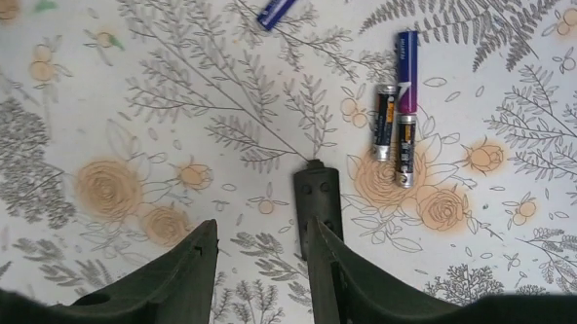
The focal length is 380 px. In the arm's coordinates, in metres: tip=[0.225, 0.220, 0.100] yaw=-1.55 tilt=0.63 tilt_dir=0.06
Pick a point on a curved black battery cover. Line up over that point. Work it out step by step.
Curved black battery cover: pixel (316, 184)
Where the gripper would land: (268, 178)
Offset right in the picture: about 0.028 m
Offset up in the picture: about -0.003 m
Picture right, in the arm's axes = (cos(yaw), sin(yaw)) = (cos(-1.55), sin(-1.55)) = (0.021, -1.000)
Picture up, in the arm's axes = (-sin(yaw), cos(yaw)) = (1.000, 0.021)
Move = offset right * picture right + offset up * picture up = 0.028 * (0.021, -1.000) + (-0.003) * (1.000, 0.021) = (-0.002, -0.028) m
New position = tip + move = (0.225, 0.220) + (-0.002, -0.028) = (0.223, 0.192) m
Distance to move = sqrt((-0.002)^2 + (-0.028)^2) = 0.028 m
Already lined up (within 0.02 m)? 0.028 >= 0.02, so no
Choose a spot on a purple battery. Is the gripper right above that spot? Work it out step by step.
Purple battery: pixel (406, 39)
Where the gripper would land: (268, 178)
Offset right in the picture: about 0.073 m
Offset up in the picture: about 0.078 m
Picture right, in the arm's axes = (cos(yaw), sin(yaw)) = (cos(-1.55), sin(-1.55)) = (0.021, -1.000)
Picture up, in the arm's axes = (-sin(yaw), cos(yaw)) = (1.000, 0.021)
Move = offset right * picture right + offset up * picture up = 0.073 * (0.021, -1.000) + 0.078 * (1.000, 0.021) = (0.080, -0.071) m
New position = tip + move = (0.225, 0.220) + (0.080, -0.071) = (0.305, 0.149) m
Distance to move = sqrt(0.080^2 + (-0.071)^2) = 0.107 m
Lined up (within 0.02 m)? 0.107 >= 0.02, so no
